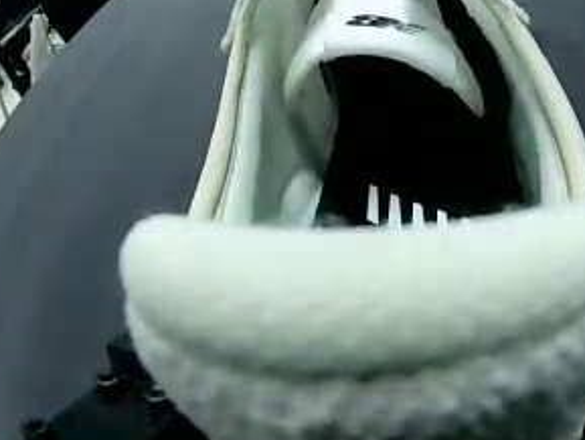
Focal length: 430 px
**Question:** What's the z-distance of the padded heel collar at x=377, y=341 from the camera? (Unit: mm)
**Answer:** 42mm

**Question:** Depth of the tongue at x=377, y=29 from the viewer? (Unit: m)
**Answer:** 0.100m

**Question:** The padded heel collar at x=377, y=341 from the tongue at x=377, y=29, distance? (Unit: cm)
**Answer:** 8.5cm

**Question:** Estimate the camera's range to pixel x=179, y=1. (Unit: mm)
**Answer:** 409mm

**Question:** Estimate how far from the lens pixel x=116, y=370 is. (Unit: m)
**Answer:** 0.078m

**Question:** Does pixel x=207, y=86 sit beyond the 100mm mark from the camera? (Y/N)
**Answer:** Y

